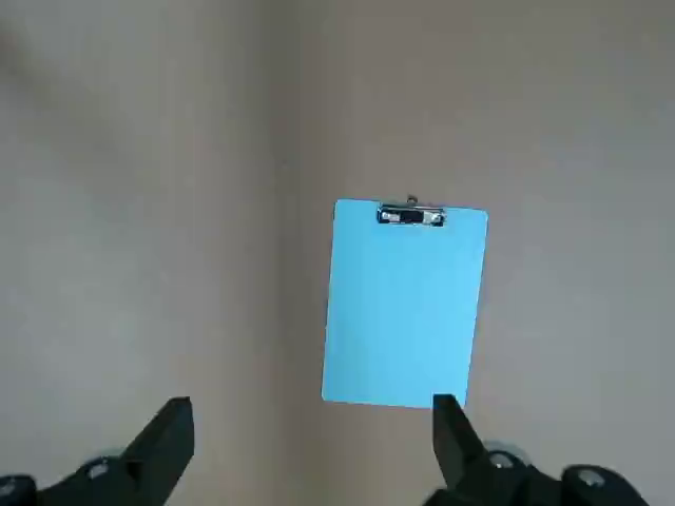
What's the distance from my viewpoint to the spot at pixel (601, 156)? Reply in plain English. The camera is separated from the spot at pixel (601, 156) by 22.7 in.
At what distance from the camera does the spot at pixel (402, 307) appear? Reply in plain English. Relative to the camera, the spot at pixel (402, 307) sits at a depth of 24.1 in.
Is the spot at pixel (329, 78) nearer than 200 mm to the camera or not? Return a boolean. False
